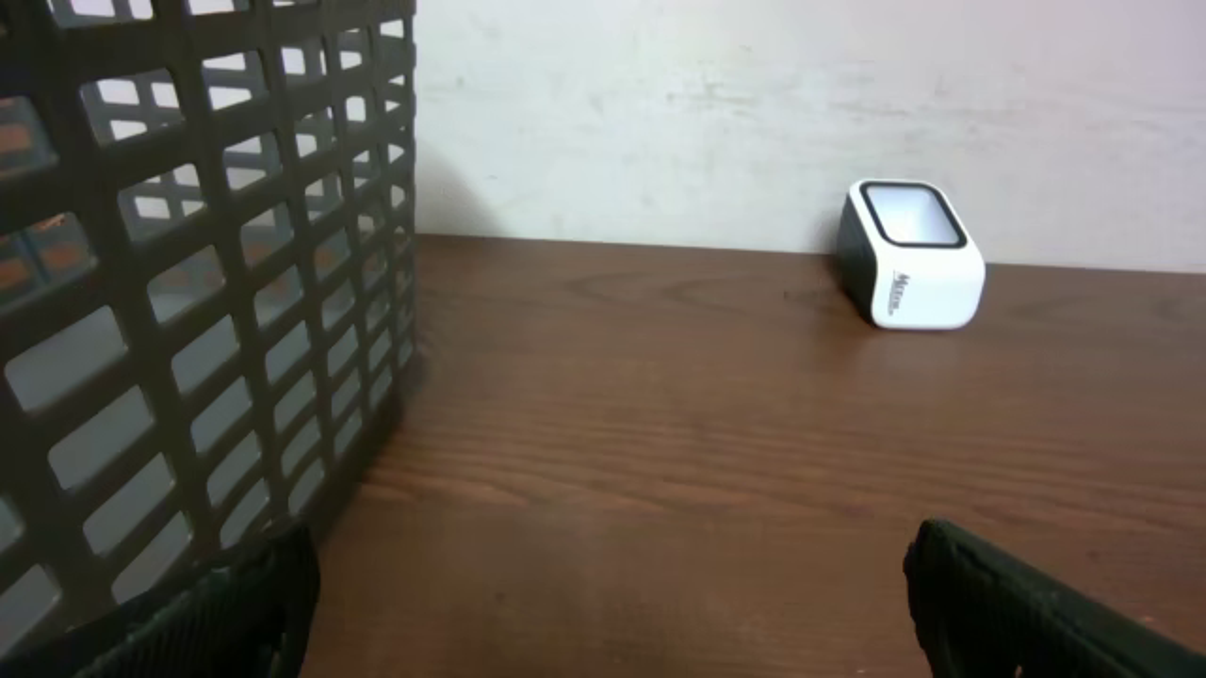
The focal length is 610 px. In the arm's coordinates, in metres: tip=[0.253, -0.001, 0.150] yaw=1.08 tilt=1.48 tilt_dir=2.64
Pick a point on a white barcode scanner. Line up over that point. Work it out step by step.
White barcode scanner: at (911, 262)
Going straight down, the gripper lands: below the image
Error right in the image ≈ 0.237 m
Error up in the image ≈ 0.363 m
Image right, in the arm's axes = (cos(yaw), sin(yaw)) = (cos(1.08), sin(1.08)) = (0.471, 0.882)
Image up, in the arm's axes = (-sin(yaw), cos(yaw)) = (-0.882, 0.471)
Move = error right × image right + error up × image up = 0.237 × (0.471, 0.882) + 0.363 × (-0.882, 0.471) = (-0.209, 0.380) m
Target = tip + move = (0.253, -0.001) + (-0.209, 0.380) = (0.044, 0.379) m
Distance to move = √((-0.209)² + 0.380²) = 0.434 m
Lined up to begin with (within 0.02 m)? 0.434 ≥ 0.02, so no
